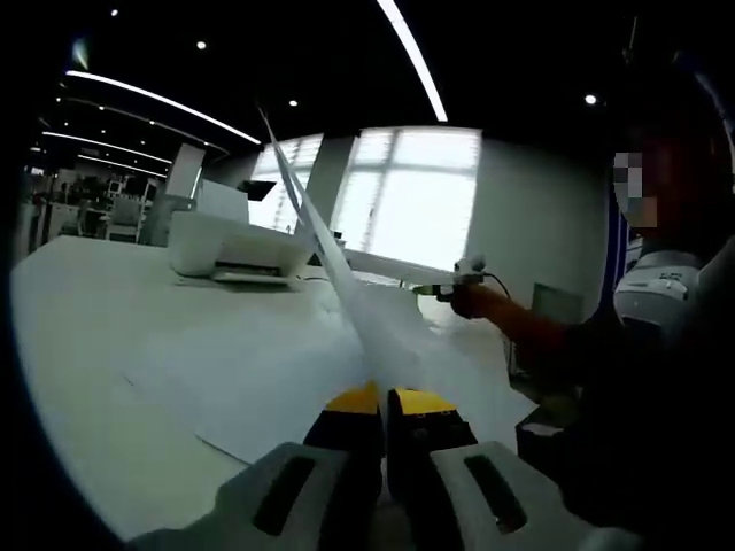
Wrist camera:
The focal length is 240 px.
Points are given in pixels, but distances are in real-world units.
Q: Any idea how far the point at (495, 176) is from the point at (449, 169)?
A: Approximately 0.54 m.
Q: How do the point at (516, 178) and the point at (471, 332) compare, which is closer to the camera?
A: the point at (471, 332)
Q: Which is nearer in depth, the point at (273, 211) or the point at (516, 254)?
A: The point at (516, 254), by the look of it.
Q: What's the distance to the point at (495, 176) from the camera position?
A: 2.31 m.
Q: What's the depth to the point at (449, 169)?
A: The camera is 2.54 m from the point at (449, 169).
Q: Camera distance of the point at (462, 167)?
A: It's about 2.48 m away.
